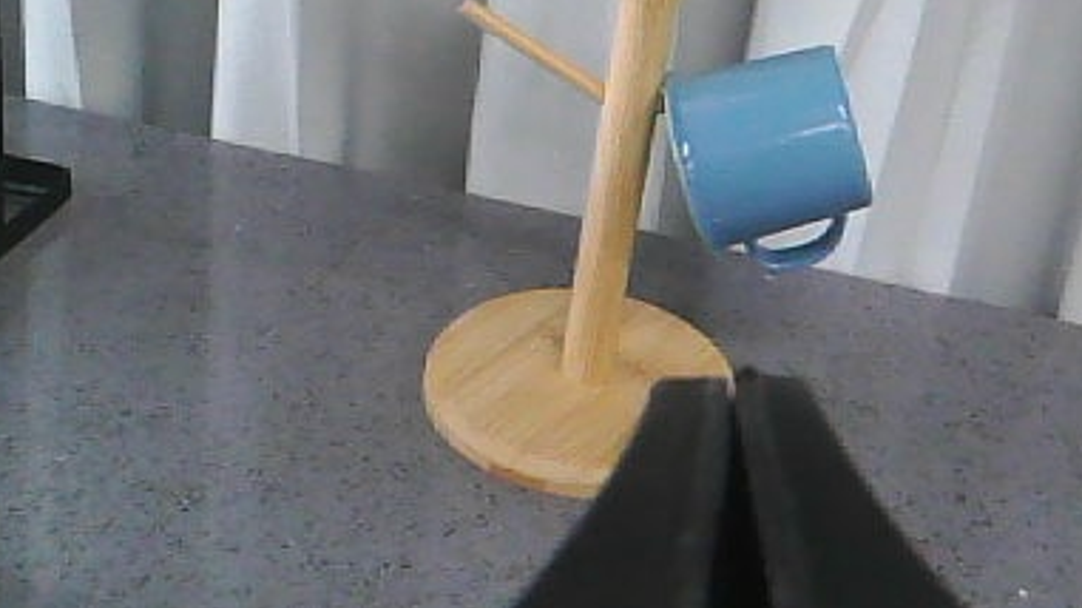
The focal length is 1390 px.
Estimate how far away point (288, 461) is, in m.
0.514
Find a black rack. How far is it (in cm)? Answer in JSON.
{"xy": [12, 194], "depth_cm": 63.5}
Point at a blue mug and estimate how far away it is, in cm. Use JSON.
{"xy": [765, 137], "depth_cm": 51.0}
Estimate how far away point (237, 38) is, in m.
0.699
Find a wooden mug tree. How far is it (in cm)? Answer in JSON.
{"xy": [543, 373], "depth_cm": 56.9}
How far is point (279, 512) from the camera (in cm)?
49.1
